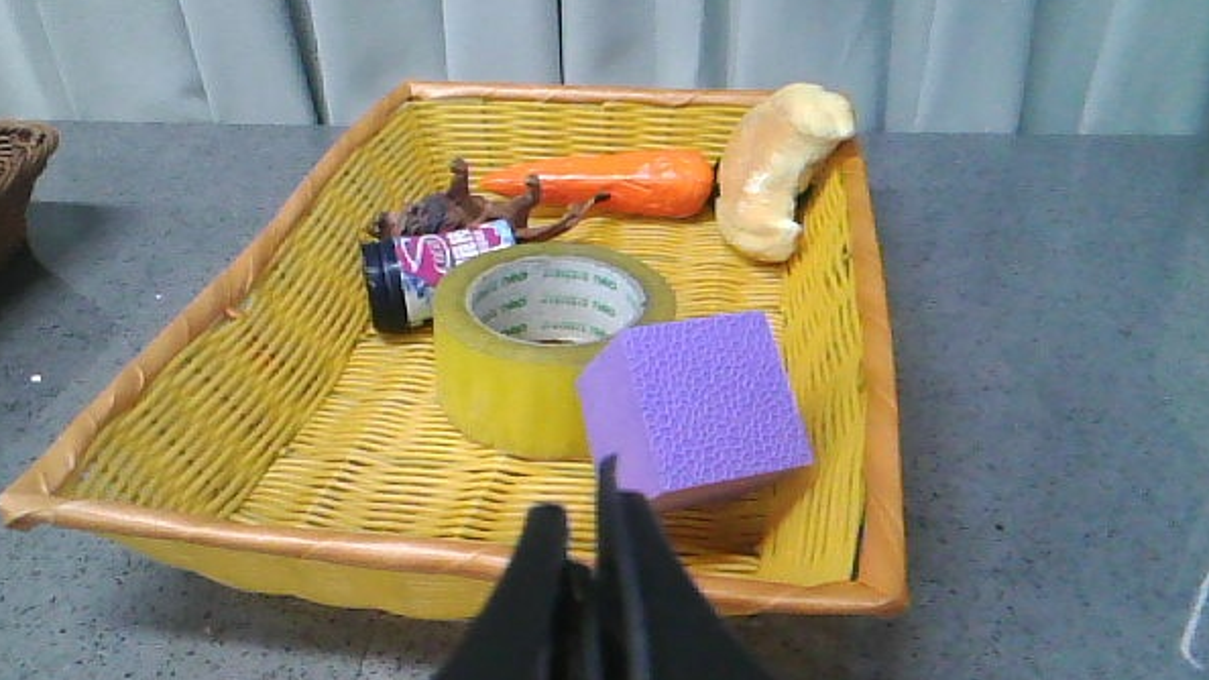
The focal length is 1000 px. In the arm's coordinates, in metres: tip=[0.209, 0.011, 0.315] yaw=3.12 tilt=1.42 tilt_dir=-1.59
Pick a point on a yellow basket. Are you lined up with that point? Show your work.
Yellow basket: pixel (194, 393)
Spot straight below the gripper: below the picture
Gap right in the picture ~ -0.166 m
Gap up in the picture ~ 0.256 m
Picture right, in the arm's axes = (cos(yaw), sin(yaw)) = (cos(3.12), sin(3.12)) = (-1.000, 0.022)
Picture up, in the arm's axes = (-sin(yaw), cos(yaw)) = (-0.022, -1.000)
Move = gap right * picture right + gap up * picture up = -0.166 * (-1.000, 0.022) + 0.256 * (-0.022, -1.000) = (0.160, -0.260) m
Goal = tip + move = (0.209, 0.011) + (0.160, -0.260) = (0.369, -0.249) m
Distance to move = sqrt(0.160**2 + (-0.260)**2) = 0.305 m
Lined up (within 0.02 m)? 0.305 >= 0.02, so no
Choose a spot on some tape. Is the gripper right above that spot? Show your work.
Tape: pixel (528, 345)
Spot straight below the gripper: below the picture
Gap right in the picture ~ -0.029 m
Gap up in the picture ~ 0.271 m
Picture right, in the arm's axes = (cos(yaw), sin(yaw)) = (cos(3.12), sin(3.12)) = (-1.000, 0.022)
Picture up, in the arm's axes = (-sin(yaw), cos(yaw)) = (-0.022, -1.000)
Move = gap right * picture right + gap up * picture up = -0.029 * (-1.000, 0.022) + 0.271 * (-0.022, -1.000) = (0.023, -0.272) m
Goal = tip + move = (0.209, 0.011) + (0.023, -0.272) = (0.232, -0.261) m
Distance to move = sqrt(0.023**2 + (-0.272)**2) = 0.273 m
Lined up (within 0.02 m)? 0.273 >= 0.02, so no
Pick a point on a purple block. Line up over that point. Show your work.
Purple block: pixel (699, 410)
Spot straight below the gripper: below the picture
Gap right in the picture ~ 0.036 m
Gap up in the picture ~ 0.205 m
Picture right, in the arm's axes = (cos(yaw), sin(yaw)) = (cos(3.12), sin(3.12)) = (-1.000, 0.022)
Picture up, in the arm's axes = (-sin(yaw), cos(yaw)) = (-0.022, -1.000)
Move = gap right * picture right + gap up * picture up = 0.036 * (-1.000, 0.022) + 0.205 * (-0.022, -1.000) = (-0.041, -0.204) m
Goal = tip + move = (0.209, 0.011) + (-0.041, -0.204) = (0.168, -0.193) m
Distance to move = sqrt((-0.041)**2 + (-0.204)**2) = 0.208 m
Lined up already (within 0.02 m)? 0.208 >= 0.02, so no
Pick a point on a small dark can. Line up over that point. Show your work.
Small dark can: pixel (426, 269)
Spot straight below the gripper: below the picture
Gap right in the picture ~ -0.084 m
Gap up in the picture ~ 0.358 m
Picture right, in the arm's axes = (cos(yaw), sin(yaw)) = (cos(3.12), sin(3.12)) = (-1.000, 0.022)
Picture up, in the arm's axes = (-sin(yaw), cos(yaw)) = (-0.022, -1.000)
Move = gap right * picture right + gap up * picture up = -0.084 * (-1.000, 0.022) + 0.358 * (-0.022, -1.000) = (0.076, -0.360) m
Goal = tip + move = (0.209, 0.011) + (0.076, -0.360) = (0.285, -0.349) m
Distance to move = sqrt(0.076**2 + (-0.360)**2) = 0.368 m
Lined up already (within 0.02 m)? 0.368 >= 0.02, so no
